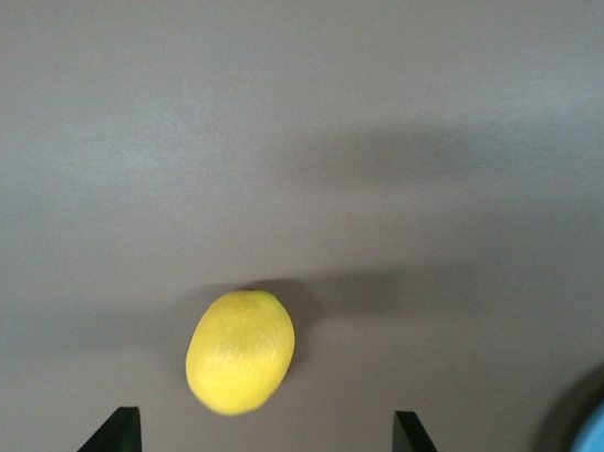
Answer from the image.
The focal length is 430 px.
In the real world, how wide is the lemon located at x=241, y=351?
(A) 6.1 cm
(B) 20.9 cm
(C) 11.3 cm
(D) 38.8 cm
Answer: (A)
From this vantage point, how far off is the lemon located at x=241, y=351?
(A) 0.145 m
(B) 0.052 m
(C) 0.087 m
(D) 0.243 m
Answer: (D)
